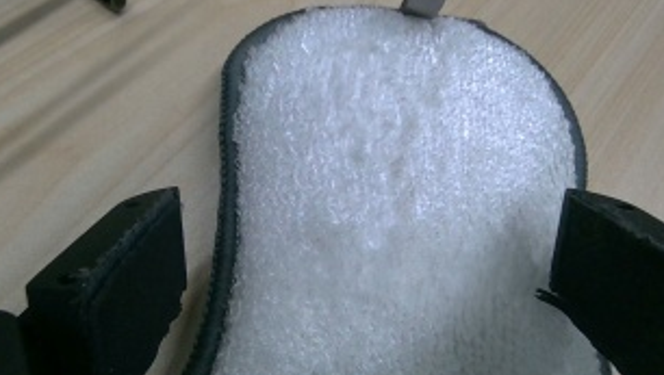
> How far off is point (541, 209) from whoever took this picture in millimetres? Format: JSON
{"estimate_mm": 103}
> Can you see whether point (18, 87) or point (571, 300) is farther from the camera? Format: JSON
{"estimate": "point (18, 87)"}
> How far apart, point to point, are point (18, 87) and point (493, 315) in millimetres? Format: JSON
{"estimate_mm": 133}
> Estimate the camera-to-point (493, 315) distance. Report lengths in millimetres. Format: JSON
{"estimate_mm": 92}
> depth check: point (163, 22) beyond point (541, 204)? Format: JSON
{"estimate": true}
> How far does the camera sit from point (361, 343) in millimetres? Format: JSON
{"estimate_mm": 87}
